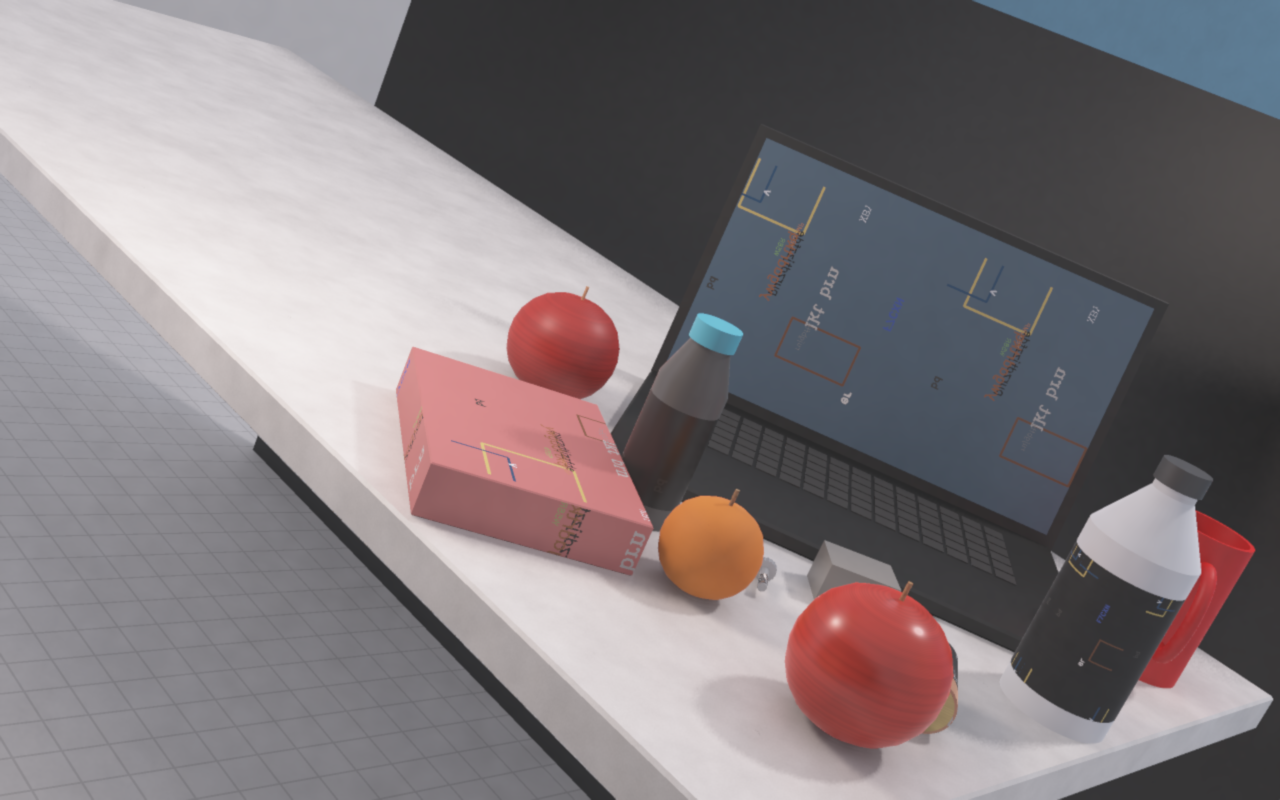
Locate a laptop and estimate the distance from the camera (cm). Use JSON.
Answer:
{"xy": [904, 381], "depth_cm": 115.0}

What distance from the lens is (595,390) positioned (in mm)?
1017

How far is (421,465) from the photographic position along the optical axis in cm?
76.8

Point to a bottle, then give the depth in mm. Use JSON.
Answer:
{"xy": [680, 417], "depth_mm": 848}

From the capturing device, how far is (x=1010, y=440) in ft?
3.764

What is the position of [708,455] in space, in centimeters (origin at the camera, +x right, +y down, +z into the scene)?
(4.9, 4.0, 101.5)

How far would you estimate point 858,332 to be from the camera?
1.151 m

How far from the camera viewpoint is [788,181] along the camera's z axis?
114.7 centimetres

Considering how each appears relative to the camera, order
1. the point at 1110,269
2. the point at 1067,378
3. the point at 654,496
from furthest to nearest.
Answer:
the point at 1110,269
the point at 1067,378
the point at 654,496

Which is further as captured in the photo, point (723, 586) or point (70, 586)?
point (70, 586)

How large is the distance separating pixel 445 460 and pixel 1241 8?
12.838 feet

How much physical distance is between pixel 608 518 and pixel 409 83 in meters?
1.434

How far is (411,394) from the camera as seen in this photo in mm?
860

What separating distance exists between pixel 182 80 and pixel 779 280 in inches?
29.32

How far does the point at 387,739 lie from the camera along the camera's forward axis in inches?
67.30

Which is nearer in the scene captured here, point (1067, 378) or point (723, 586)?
point (723, 586)

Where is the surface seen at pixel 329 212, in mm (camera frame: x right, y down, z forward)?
(-276, -167, 1259)

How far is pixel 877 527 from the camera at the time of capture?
1.019m

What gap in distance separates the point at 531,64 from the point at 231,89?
464 millimetres
